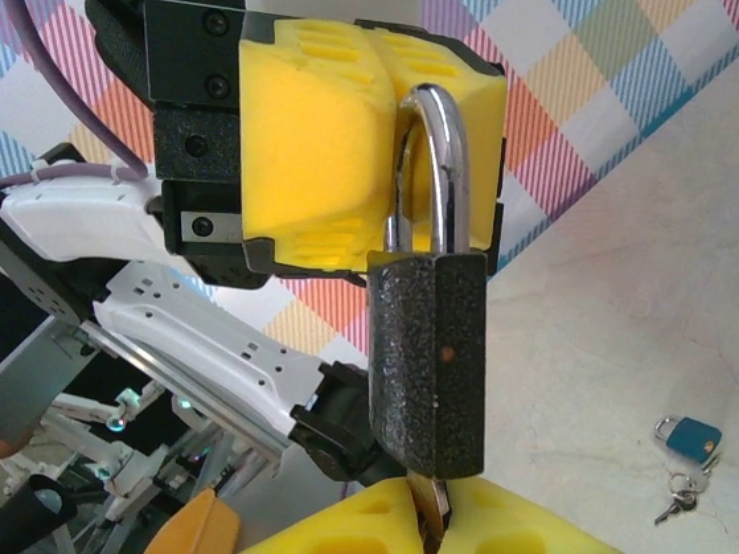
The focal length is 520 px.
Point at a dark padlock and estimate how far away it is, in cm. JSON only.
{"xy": [427, 296], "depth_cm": 6.5}
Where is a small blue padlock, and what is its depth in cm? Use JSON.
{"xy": [694, 439], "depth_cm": 32.8}
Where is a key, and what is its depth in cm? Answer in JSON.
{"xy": [685, 501], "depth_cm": 31.5}
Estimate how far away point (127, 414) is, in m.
1.192
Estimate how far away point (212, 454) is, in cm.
109.7
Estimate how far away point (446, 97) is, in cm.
7.1
